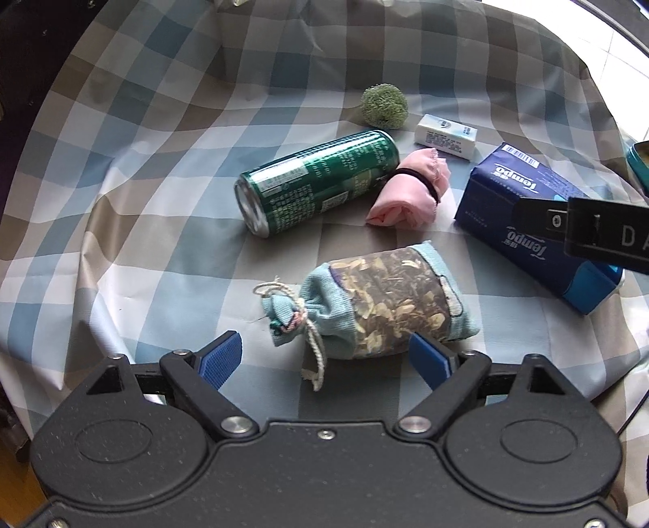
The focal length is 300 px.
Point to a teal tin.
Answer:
(640,163)

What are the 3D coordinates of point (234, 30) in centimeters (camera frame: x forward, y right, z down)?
(36.7, -15.4, -38.3)

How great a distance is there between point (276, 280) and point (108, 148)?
1.204 feet

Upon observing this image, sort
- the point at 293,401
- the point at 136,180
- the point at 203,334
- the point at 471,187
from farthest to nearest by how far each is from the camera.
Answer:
1. the point at 136,180
2. the point at 471,187
3. the point at 203,334
4. the point at 293,401

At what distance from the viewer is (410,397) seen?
0.570 ft

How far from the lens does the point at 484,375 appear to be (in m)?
0.08

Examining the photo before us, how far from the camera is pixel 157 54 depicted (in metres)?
0.34

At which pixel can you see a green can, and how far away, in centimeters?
[321, 181], 22.6 centimeters

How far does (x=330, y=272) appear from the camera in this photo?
151 millimetres

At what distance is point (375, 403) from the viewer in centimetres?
17.3

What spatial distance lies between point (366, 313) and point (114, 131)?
1.496 ft

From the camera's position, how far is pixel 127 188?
29.2cm

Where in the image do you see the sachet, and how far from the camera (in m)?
[385,305], 0.147 m

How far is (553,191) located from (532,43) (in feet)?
1.40

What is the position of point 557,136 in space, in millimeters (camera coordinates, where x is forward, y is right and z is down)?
(397, 418, -235)

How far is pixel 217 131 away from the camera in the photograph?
14.65 inches

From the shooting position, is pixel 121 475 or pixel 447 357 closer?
pixel 121 475

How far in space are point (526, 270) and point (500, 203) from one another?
64mm

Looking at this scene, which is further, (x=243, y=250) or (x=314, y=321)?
(x=243, y=250)

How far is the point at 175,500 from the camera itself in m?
0.04
